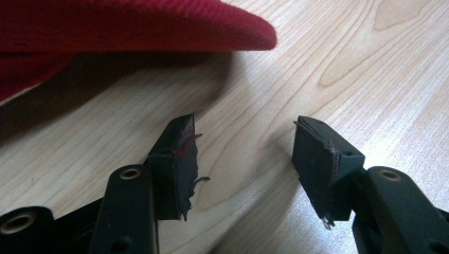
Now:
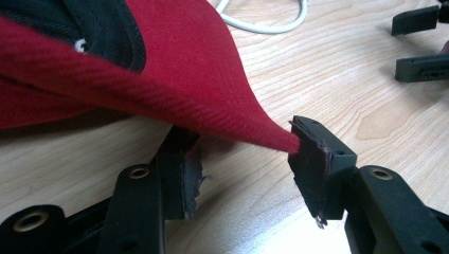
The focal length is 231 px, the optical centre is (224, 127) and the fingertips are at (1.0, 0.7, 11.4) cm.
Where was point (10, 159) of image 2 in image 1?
[6, 158]
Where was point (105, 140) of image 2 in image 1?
[89, 125]
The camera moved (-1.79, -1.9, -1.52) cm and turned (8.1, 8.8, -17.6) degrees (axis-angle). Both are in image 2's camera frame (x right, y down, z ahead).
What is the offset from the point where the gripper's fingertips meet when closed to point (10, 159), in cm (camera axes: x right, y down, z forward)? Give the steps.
In image 1: (6, 158)
Lens distortion: small
With the camera's turn undone = (6, 158) rotated by (-8.1, -8.8, 17.6) degrees = (-80, 113)
Shift in x = -80 − 10 = -90 px
Pixels from centre = -80 − 224 = -304 px
Depth = (focal length × move right − pixels from centre × move ahead) / shift = (231 × (-1.79) − (-304) × (-1.52)) / (-90) = (-413.49 − 462.08) / (-90) = -875.57 / (-90) = 9.7 cm
Right of the camera = (x − centre x) × depth / focal length = (10 − 224) × 9.7 / 231 = -9.0 cm
Down from the camera = (y − centre y) × depth / focal length = (159 − 127) × 9.7 / 231 = 1.3 cm
From the fingertips = (right, down, depth) − fingertips = (-9.0, 1.3, 9.7) − (1.0, 0.7, 11.4) = (-10.0, 0.6, -1.7) cm
Between the fingers? no
